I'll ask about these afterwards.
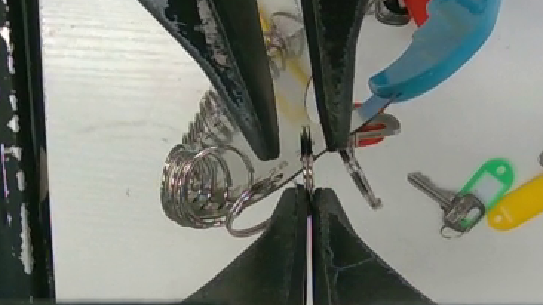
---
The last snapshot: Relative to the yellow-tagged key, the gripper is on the left.
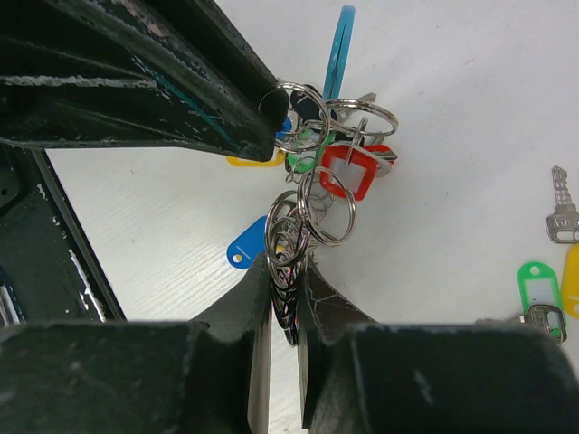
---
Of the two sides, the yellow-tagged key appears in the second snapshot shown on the right.
